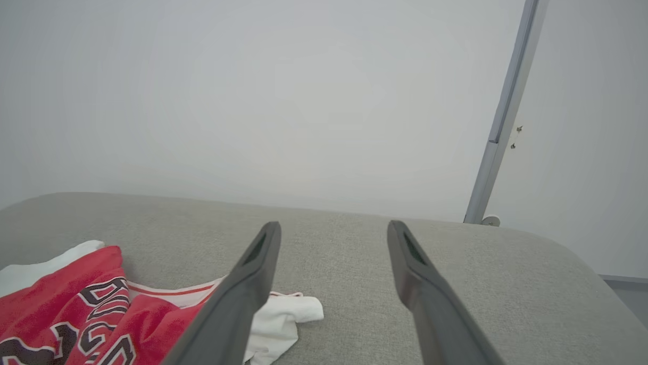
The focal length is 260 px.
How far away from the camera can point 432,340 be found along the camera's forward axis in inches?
2.44

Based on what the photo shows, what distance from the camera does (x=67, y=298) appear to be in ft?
0.832

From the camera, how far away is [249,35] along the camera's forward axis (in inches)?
20.15

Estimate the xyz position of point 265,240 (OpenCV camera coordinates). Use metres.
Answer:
(-0.022, 0.022, 0.100)

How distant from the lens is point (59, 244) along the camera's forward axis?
397 millimetres

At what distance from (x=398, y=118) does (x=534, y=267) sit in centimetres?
34.2

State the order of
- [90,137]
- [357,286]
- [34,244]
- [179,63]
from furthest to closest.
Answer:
[90,137] → [179,63] → [34,244] → [357,286]

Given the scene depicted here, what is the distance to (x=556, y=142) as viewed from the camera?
1.817ft

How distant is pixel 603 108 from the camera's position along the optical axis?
510 millimetres

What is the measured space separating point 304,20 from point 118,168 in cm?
60.5

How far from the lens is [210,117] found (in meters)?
0.597

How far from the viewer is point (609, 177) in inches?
22.34

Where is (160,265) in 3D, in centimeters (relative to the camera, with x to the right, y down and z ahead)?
(-21.5, 10.9, 34.9)

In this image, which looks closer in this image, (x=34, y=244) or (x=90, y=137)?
(x=34, y=244)

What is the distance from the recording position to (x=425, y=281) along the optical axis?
74mm

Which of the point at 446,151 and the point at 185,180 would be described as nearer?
the point at 446,151

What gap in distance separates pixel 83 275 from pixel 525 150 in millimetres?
775

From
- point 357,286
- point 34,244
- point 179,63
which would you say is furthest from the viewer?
point 179,63

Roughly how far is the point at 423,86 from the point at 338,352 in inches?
18.57

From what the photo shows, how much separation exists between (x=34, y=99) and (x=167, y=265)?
0.673 meters

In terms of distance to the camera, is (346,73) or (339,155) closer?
(346,73)

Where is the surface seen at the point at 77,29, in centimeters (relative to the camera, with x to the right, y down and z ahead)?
(-52.7, -32.8, 54.7)

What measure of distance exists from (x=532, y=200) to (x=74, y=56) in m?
1.104
